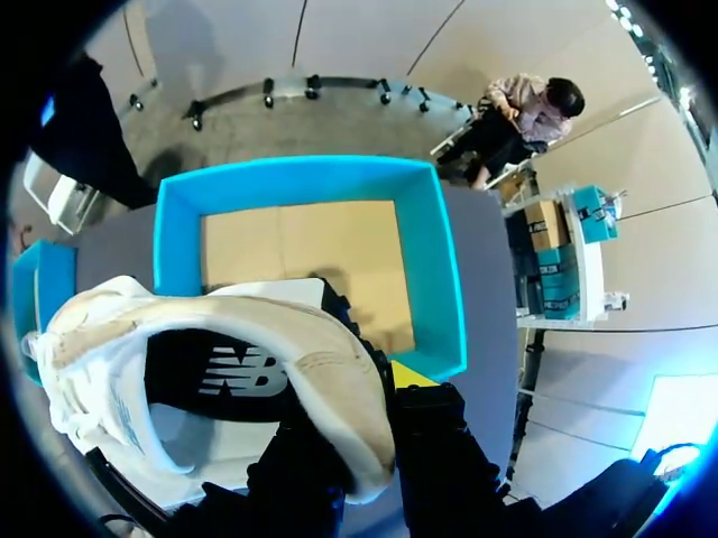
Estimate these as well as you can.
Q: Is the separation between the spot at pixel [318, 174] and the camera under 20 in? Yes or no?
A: Yes.
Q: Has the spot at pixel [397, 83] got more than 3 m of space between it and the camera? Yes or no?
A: No.
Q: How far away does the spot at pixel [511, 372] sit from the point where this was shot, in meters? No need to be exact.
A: Looks like 0.52 m.
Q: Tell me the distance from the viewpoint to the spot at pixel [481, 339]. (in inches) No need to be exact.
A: Its depth is about 19 in.
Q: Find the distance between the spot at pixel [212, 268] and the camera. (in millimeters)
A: 316 mm, roughly.
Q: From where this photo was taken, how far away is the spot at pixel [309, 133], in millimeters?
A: Somewhere near 1192 mm.
